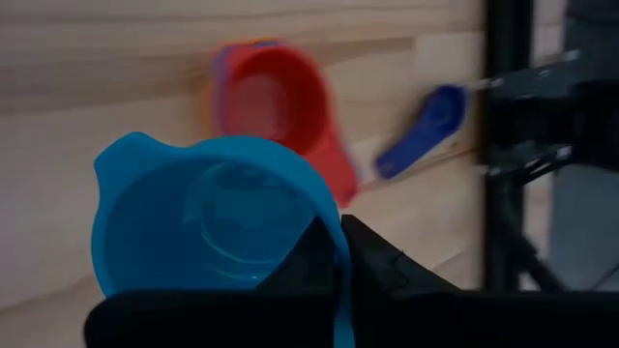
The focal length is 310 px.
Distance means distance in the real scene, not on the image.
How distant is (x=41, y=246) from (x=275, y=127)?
17.4 cm

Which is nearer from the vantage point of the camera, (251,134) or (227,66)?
(227,66)

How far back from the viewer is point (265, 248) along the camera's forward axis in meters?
0.121

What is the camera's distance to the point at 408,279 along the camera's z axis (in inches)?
2.45

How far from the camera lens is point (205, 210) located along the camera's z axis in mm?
117

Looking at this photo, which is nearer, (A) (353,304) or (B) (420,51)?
(A) (353,304)

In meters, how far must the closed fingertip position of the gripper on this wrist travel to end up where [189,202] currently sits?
0.056

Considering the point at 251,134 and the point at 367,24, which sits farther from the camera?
the point at 367,24

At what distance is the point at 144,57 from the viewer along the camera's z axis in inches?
8.14

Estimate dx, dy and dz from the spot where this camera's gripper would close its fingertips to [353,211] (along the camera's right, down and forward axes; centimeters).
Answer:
(3.3, 1.5, 21.1)

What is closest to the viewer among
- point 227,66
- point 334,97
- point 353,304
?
point 353,304

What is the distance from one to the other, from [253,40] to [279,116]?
2.39 inches

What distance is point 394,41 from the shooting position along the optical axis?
30.8cm

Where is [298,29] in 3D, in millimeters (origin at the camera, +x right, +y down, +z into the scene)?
(-11, -122, 257)

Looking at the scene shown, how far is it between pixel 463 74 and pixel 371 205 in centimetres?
19.5

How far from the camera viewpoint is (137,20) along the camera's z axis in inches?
7.91

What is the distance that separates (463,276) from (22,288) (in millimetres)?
477

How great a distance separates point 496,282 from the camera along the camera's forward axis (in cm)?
46.4

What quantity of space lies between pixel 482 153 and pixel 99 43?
16.40 inches

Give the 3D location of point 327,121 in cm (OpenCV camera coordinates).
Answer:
(1.1, -3.9, 21.9)

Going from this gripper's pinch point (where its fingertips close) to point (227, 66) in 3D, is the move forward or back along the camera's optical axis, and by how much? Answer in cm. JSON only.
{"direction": "forward", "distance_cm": 6.9}

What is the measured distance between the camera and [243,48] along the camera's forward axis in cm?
18.2

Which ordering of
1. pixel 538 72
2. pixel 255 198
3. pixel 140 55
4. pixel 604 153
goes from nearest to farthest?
pixel 255 198 → pixel 140 55 → pixel 604 153 → pixel 538 72

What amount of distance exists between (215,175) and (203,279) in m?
0.039

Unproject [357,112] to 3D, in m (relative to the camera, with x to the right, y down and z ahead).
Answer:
(0.044, -0.062, 0.301)

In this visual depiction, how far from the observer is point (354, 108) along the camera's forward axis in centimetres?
29.9

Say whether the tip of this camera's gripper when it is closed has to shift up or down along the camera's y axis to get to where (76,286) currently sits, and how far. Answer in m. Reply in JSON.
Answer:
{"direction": "down", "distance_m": 0.055}
